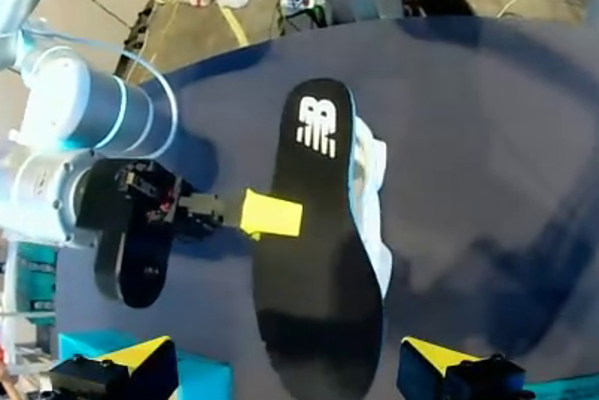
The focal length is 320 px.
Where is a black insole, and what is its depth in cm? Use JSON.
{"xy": [318, 305], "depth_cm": 20.5}
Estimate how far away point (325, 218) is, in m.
0.210
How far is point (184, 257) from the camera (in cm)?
58.0
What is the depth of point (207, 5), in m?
1.858
